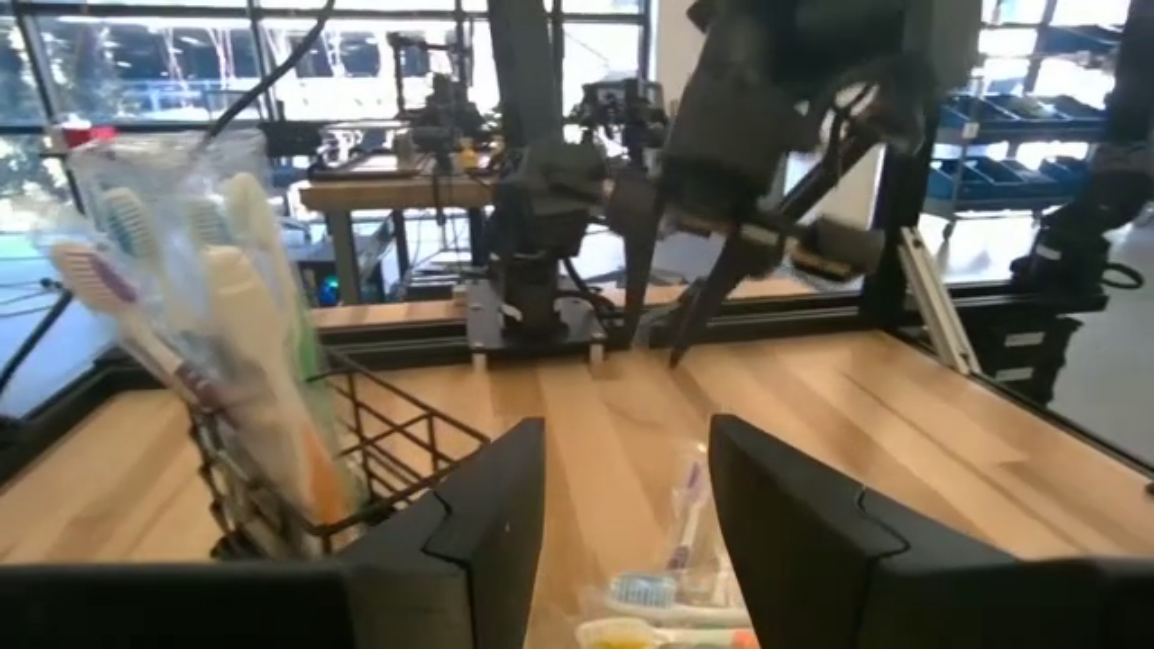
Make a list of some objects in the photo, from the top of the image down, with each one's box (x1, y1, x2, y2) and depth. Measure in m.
- blue storage rack: [1035, 25, 1122, 61], 3.616 m
- blue storage rack: [938, 94, 1104, 146], 3.708 m
- blue storage rack: [927, 157, 1087, 213], 3.805 m
- wooden workbench: [298, 173, 492, 213], 1.687 m
- toothbrush: [101, 187, 193, 330], 0.240 m
- toothbrush: [184, 197, 233, 247], 0.253 m
- toothbrush: [49, 242, 224, 411], 0.210 m
- wooden workbench: [0, 332, 1154, 647], 0.370 m
- clear plastic bag: [575, 445, 756, 649], 0.281 m
- toothbrush: [665, 462, 705, 570], 0.367 m
- toothbrush: [604, 573, 750, 627], 0.259 m

